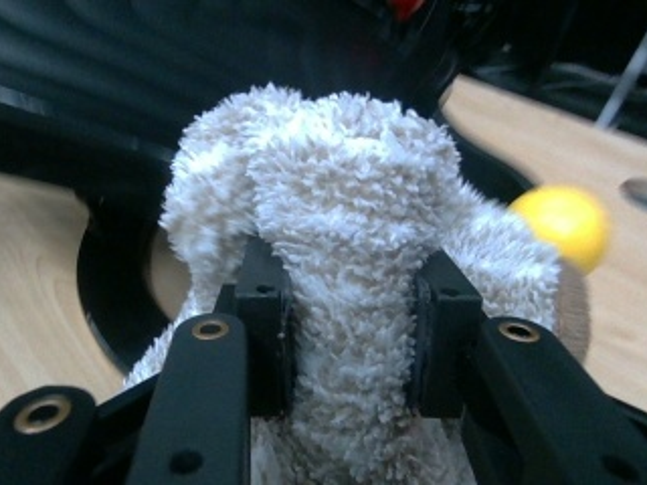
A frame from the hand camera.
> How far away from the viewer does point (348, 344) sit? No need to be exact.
8 cm, roughly.
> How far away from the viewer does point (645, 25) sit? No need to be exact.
145 cm, roughly.
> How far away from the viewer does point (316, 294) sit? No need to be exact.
9 cm, roughly.
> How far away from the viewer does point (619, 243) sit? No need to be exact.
34 cm, roughly.
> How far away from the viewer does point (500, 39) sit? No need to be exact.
187 cm, roughly.
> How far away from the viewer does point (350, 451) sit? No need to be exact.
9 cm, roughly.
